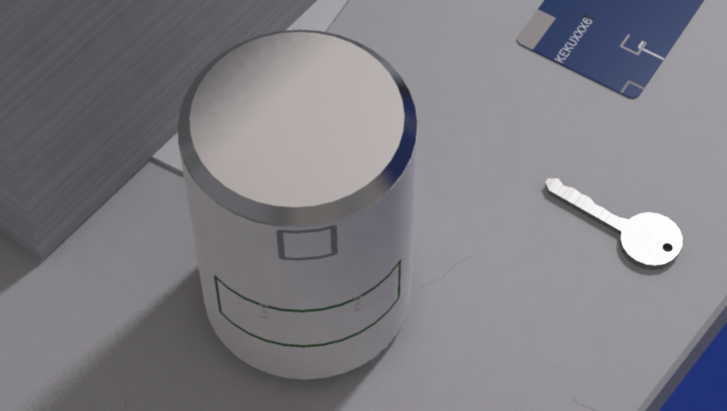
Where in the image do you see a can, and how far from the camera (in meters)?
[302,200], 0.519 meters

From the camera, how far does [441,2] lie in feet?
2.297

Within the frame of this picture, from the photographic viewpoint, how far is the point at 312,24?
27.25 inches

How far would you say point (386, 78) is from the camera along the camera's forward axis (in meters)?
0.543

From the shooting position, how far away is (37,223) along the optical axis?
61.7cm

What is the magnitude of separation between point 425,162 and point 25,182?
15.3 centimetres

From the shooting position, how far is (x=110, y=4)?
575 millimetres

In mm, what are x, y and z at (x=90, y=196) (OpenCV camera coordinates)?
(-100, -3, 637)

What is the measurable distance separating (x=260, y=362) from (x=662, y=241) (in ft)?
0.505

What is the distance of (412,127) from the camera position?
0.537m

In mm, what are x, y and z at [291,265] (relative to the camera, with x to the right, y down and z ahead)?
(-22, 18, 539)

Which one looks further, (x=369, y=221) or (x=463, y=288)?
(x=463, y=288)

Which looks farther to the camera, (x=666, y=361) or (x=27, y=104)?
(x=666, y=361)

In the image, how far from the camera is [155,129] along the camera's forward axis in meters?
0.649

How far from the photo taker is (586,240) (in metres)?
0.640

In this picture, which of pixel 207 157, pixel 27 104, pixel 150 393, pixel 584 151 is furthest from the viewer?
pixel 584 151

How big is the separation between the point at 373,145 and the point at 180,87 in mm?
139

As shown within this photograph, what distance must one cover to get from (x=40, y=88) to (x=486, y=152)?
178 mm
